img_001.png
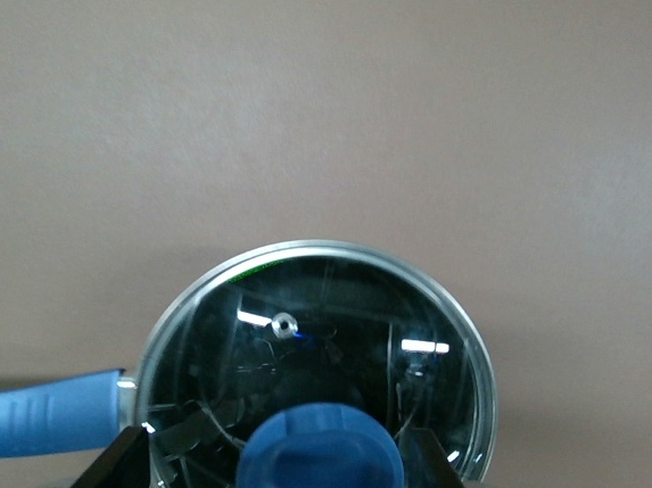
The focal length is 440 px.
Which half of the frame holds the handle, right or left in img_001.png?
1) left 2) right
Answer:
1
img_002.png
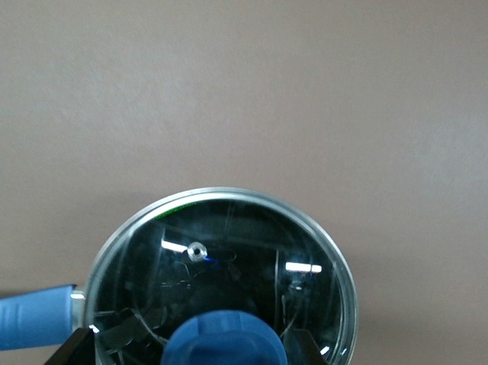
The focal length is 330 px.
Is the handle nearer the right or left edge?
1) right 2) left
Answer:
2
